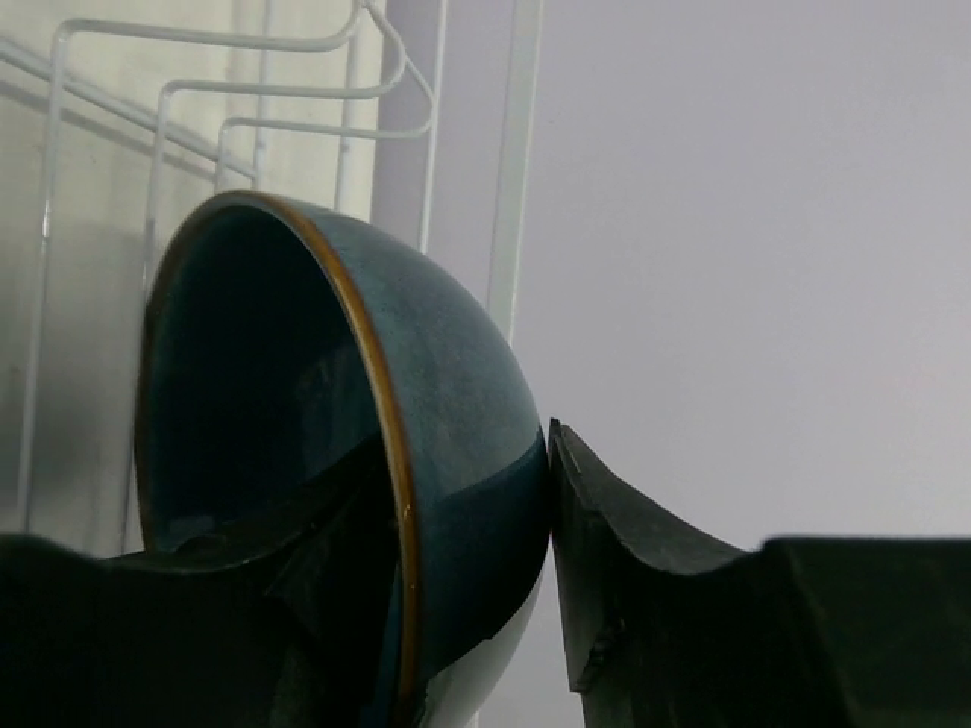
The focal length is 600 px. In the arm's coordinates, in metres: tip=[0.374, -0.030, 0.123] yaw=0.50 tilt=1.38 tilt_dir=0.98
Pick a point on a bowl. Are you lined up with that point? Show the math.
Bowl: pixel (305, 337)
Where the gripper would land if lowered straight down: (156, 397)
Offset right in the picture ≈ 0.025 m
Offset up in the picture ≈ 0.013 m
Picture right, in the arm's axes = (cos(yaw), sin(yaw)) = (cos(0.50), sin(0.50)) = (0.878, 0.479)
Picture up, in the arm's axes = (-sin(yaw), cos(yaw)) = (-0.479, 0.878)
Move = offset right × picture right + offset up × picture up = 0.025 × (0.878, 0.479) + 0.013 × (-0.479, 0.878) = (0.016, 0.023) m
New position = tip + move = (0.374, -0.030) + (0.016, 0.023) = (0.390, -0.007) m
Length of the move = √(0.016² + 0.023²) = 0.028 m
Lined up (within 0.02 m)? 0.028 ≥ 0.02, so no
